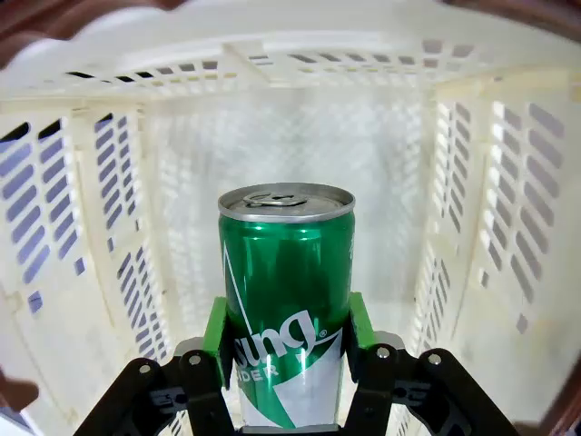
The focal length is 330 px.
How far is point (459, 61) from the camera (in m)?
0.114
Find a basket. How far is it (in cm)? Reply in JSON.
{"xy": [434, 109], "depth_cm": 22.7}
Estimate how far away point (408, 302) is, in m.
0.281
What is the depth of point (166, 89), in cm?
18.7
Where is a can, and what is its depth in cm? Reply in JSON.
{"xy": [285, 232], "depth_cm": 10.5}
